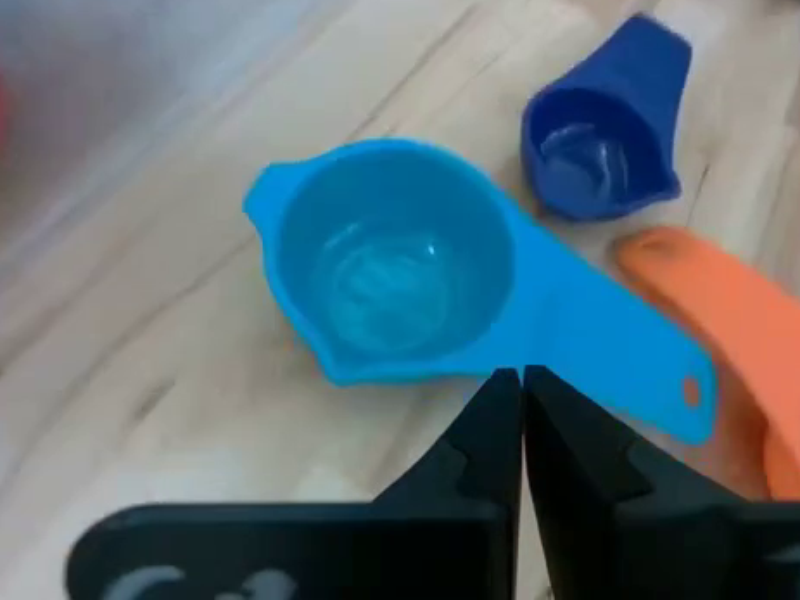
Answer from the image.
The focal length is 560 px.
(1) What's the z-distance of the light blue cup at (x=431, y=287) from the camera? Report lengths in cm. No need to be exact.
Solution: The camera is 17 cm from the light blue cup at (x=431, y=287).
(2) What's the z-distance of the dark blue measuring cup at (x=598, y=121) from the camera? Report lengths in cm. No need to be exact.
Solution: The camera is 19 cm from the dark blue measuring cup at (x=598, y=121).
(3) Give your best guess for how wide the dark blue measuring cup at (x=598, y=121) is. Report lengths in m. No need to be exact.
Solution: 0.05 m or so.
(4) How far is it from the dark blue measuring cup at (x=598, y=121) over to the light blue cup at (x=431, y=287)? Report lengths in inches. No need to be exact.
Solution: My estimate is 3 in.
